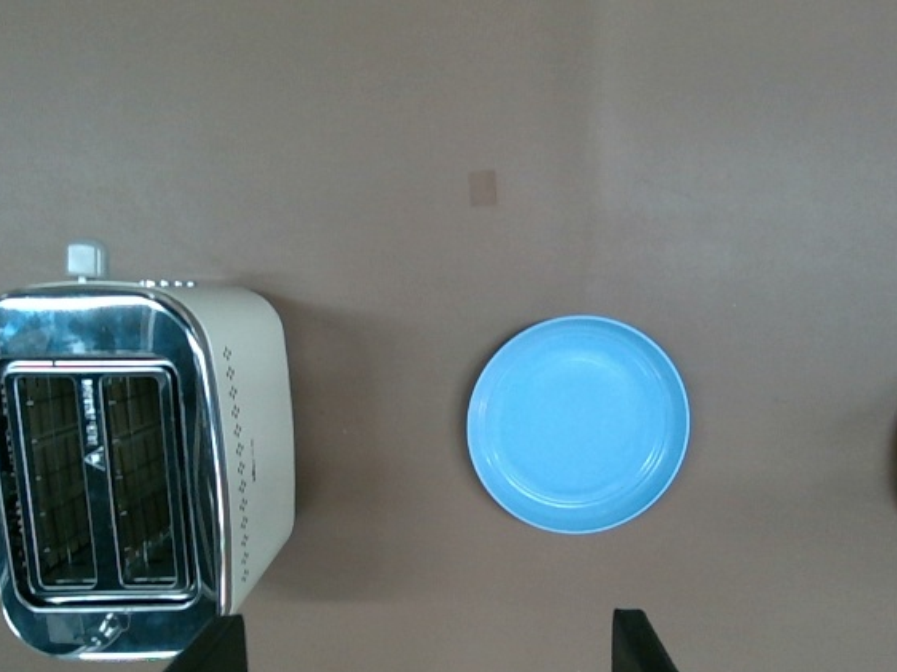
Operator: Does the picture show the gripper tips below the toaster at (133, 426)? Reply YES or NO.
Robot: YES
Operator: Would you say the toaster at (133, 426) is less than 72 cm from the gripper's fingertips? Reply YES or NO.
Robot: YES
